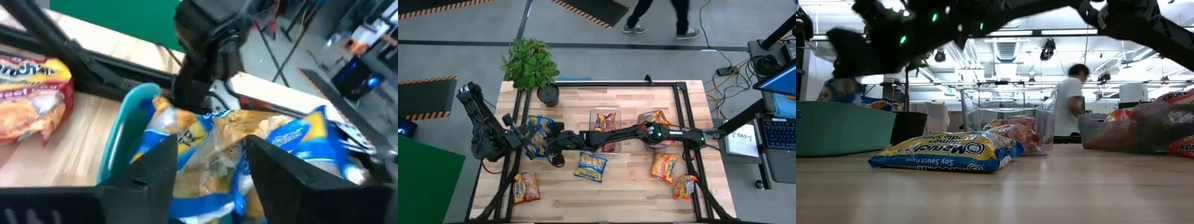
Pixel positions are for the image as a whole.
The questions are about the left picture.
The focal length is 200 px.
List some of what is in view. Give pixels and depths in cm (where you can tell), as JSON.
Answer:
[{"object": "teal bin", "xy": [121, 134], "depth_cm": 14.8}, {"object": "blue-edged packet", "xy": [205, 140]}]

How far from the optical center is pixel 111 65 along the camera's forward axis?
258 mm

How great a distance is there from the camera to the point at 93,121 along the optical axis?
0.226 meters

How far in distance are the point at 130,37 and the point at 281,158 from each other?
14.38 inches

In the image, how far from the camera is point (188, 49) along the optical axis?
239mm

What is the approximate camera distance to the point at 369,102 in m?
2.768

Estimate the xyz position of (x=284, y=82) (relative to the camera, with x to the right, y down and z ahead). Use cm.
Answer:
(101.4, -33.2, 237.7)

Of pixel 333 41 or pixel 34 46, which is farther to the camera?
pixel 333 41

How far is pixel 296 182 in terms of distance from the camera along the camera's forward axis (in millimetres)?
65

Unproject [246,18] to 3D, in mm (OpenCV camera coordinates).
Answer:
(49, -95, 208)

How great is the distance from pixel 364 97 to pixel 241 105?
3.332 m

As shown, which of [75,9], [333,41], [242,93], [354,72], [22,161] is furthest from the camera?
[333,41]

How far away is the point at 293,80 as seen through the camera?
2492 millimetres

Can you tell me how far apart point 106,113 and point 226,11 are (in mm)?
175

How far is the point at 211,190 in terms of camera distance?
12.3 centimetres

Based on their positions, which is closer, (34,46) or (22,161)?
(22,161)

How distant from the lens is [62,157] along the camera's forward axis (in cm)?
18.9

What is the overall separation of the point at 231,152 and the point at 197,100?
166 millimetres
